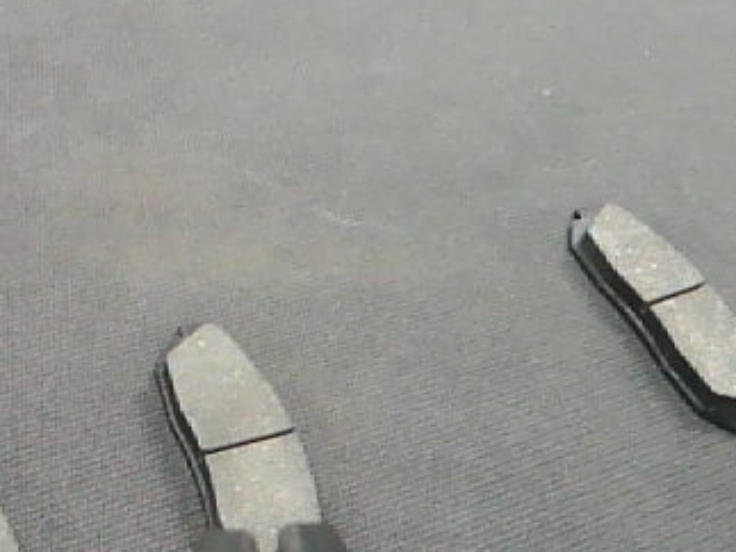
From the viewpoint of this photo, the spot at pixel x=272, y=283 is 41.6 cm away.
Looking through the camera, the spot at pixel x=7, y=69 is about 45.5 cm away.
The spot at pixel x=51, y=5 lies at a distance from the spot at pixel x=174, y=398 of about 21.6 cm.
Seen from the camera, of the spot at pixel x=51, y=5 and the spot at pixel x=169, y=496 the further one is the spot at pixel x=51, y=5.
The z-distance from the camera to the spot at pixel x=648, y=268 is 45.3 cm.
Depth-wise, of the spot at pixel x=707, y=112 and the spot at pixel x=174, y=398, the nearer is the spot at pixel x=174, y=398.
